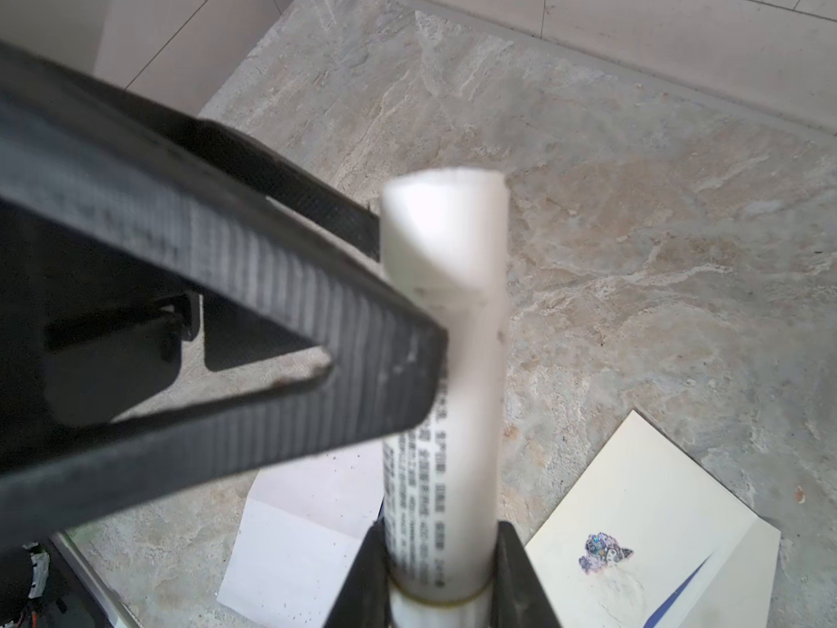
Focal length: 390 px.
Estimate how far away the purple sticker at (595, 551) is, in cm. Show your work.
Actual size ≈ 3.3 cm
Edge pixels: (579, 559), (618, 542)
Apparent size = √((618 - 579)² + (559 - 542)²) = 43 px
Distance = focal length × actual size / apparent size = 390 × 3.3 / 43 = 29.9 cm
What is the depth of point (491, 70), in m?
0.477
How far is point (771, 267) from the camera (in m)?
0.352
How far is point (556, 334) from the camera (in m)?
0.368
